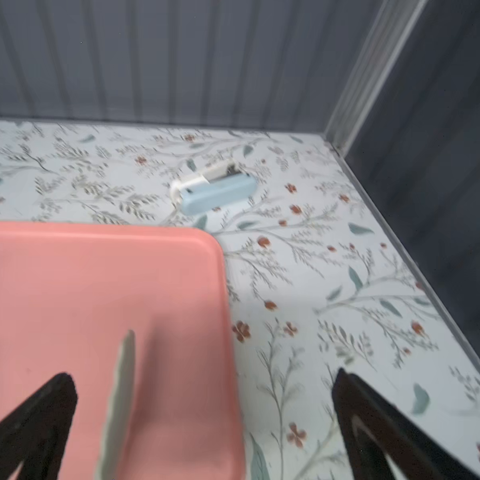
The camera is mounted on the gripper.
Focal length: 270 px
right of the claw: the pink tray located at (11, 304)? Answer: No.
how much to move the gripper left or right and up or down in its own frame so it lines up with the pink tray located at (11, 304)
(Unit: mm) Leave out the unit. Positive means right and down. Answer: (-167, 61)
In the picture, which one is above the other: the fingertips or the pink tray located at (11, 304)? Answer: The pink tray located at (11, 304).
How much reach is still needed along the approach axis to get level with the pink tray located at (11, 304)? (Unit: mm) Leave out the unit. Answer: 114
